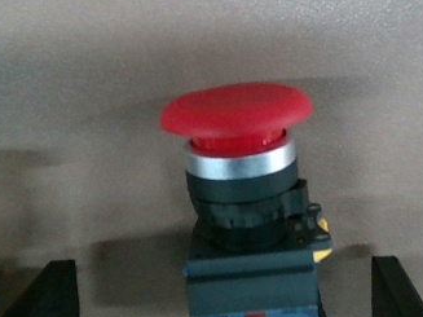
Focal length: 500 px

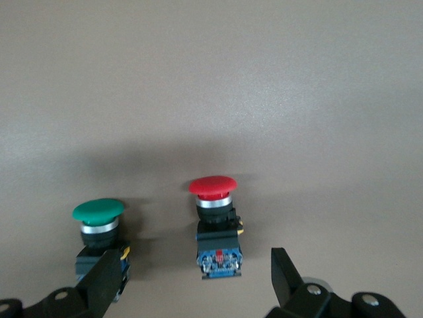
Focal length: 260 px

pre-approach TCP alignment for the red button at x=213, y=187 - Right by 1.2 cm, then up by 3.4 cm.
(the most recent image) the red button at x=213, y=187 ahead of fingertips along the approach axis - 3.9 cm.
